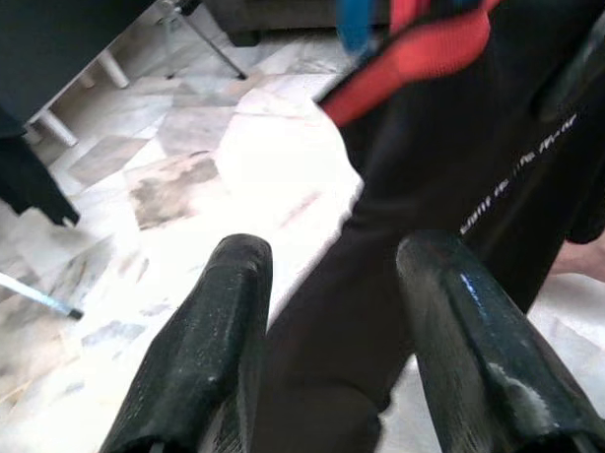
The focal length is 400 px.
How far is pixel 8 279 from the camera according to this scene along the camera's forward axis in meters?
1.043

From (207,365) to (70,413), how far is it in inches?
45.13

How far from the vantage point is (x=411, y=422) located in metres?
0.769

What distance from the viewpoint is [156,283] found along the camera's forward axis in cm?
112.5

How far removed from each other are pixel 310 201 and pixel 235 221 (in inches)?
9.02

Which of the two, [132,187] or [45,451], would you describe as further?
[132,187]

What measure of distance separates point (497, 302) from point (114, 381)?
1.105 meters

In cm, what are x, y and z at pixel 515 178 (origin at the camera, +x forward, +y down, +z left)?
(24.2, -2.9, -13.1)

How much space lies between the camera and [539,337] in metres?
0.062

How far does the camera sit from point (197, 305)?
0.066 m

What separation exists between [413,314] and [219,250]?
0.046 meters

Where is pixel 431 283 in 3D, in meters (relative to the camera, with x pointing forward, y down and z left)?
(0.077, 0.011, -0.025)

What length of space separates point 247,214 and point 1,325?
2.662 ft

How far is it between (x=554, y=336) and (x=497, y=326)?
2.935ft

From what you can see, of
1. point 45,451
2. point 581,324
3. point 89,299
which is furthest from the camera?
point 89,299

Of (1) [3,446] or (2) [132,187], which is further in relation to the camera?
(2) [132,187]

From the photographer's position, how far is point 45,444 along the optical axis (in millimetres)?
933

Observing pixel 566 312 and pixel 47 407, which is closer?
pixel 566 312

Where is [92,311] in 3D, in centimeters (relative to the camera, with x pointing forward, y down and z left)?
(113.1, 24.2, 59.6)

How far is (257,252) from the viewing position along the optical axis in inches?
3.43

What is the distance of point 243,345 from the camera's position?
6.2 centimetres

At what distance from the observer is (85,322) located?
3.654 feet

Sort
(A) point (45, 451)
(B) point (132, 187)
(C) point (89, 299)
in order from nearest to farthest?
(A) point (45, 451) < (C) point (89, 299) < (B) point (132, 187)
